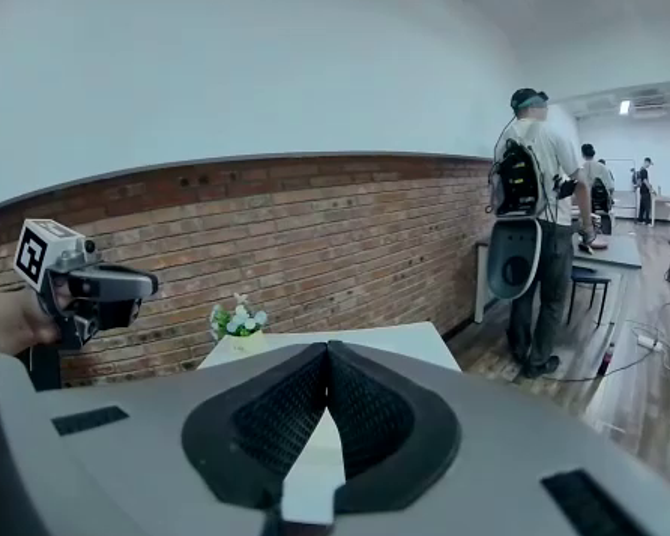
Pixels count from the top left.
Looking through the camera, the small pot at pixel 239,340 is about 73 centimetres away.
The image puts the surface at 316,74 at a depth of 75 centimetres.
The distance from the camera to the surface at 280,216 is 96 centimetres.
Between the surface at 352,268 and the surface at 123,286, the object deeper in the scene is the surface at 352,268.
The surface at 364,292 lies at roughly 127 centimetres from the camera.
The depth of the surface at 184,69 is 52 centimetres.
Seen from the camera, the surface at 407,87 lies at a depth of 98 centimetres.
